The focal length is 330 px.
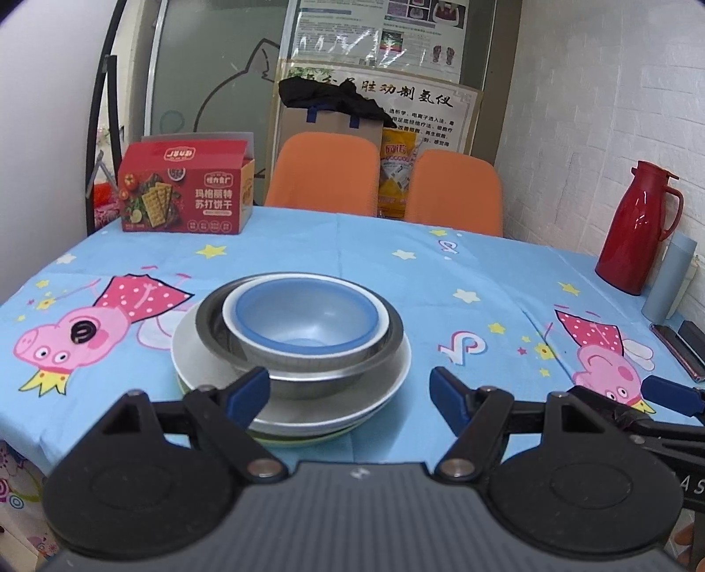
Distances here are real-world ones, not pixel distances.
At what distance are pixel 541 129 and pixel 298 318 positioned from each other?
1.26 metres

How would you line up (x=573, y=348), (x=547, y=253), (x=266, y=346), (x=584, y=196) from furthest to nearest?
(x=584, y=196), (x=547, y=253), (x=573, y=348), (x=266, y=346)

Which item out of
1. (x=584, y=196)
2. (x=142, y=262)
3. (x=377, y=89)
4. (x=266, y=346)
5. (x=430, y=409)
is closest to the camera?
(x=266, y=346)

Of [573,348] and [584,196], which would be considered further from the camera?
[584,196]

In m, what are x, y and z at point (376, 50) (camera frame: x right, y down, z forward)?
(0.057, -1.100, 1.196)

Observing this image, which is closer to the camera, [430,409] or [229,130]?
[430,409]

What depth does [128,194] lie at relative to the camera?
0.43 m

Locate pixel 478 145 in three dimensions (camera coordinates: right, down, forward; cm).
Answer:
(56.2, -72.3, 143.3)

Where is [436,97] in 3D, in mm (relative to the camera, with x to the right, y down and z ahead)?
(339, -908, 1308)

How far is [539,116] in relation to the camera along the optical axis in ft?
3.43

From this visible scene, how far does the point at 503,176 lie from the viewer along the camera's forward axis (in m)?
1.37

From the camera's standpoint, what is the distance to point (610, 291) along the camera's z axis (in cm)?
54.1

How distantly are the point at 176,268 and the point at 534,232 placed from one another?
3.829ft

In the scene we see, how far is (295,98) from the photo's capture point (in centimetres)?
114.4

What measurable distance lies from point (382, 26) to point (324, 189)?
91.0 centimetres

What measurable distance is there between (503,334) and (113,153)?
82.3cm

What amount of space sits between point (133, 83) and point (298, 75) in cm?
96.3

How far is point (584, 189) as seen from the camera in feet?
2.69

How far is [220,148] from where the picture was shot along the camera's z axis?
1.482 ft

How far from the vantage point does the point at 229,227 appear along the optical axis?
49.2 cm

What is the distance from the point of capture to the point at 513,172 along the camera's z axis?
126.8cm

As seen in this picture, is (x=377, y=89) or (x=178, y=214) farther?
(x=377, y=89)

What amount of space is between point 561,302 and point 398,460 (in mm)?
405
